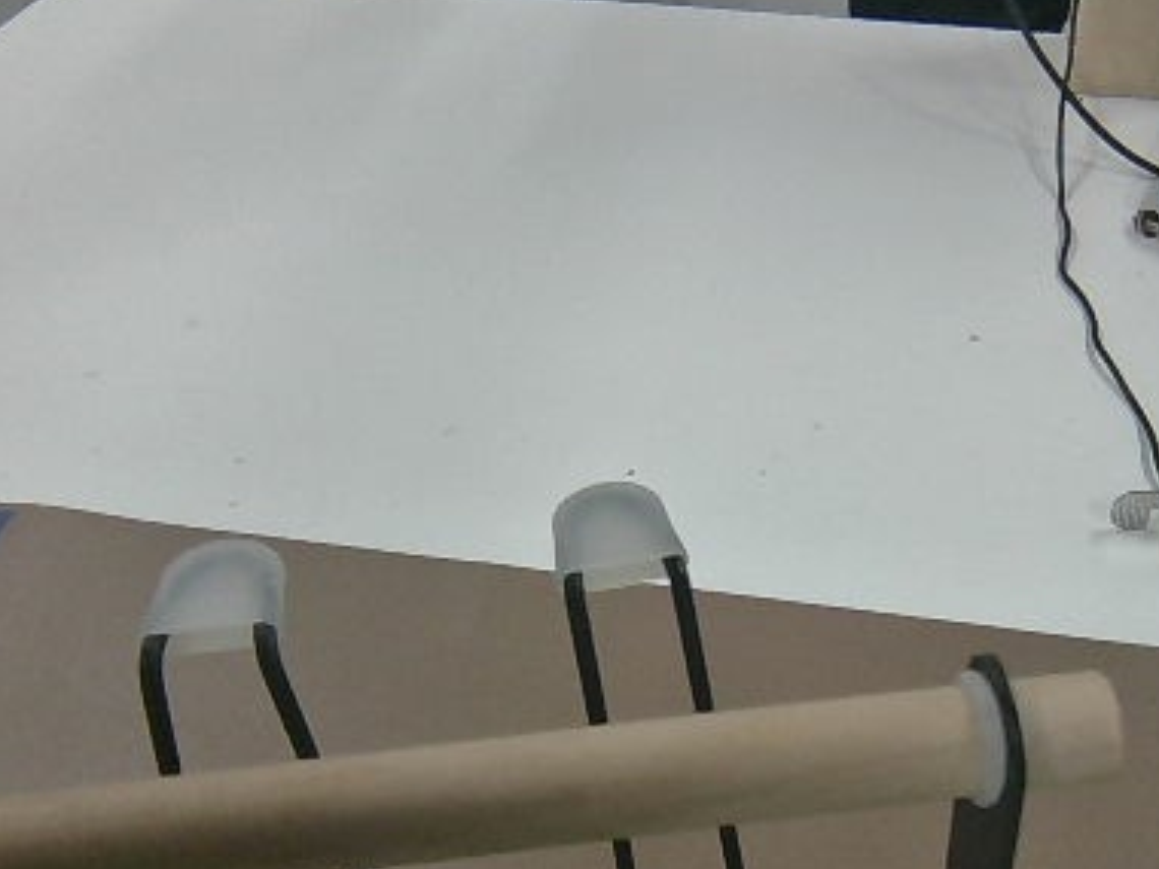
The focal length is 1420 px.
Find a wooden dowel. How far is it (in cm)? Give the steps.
Location: (272, 821)
Opposite edges: (375, 753), (389, 865)
Apparent size = sqrt((389 - 375)**2 + (865 - 753)**2) = 113 px
Real size ~ 1.3 cm
Distance from the camera = focal length * real size / apparent size = 1420 * 1.3 / 113 = 16.3 cm
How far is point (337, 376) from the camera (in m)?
0.706
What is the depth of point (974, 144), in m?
0.878
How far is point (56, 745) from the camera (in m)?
0.404
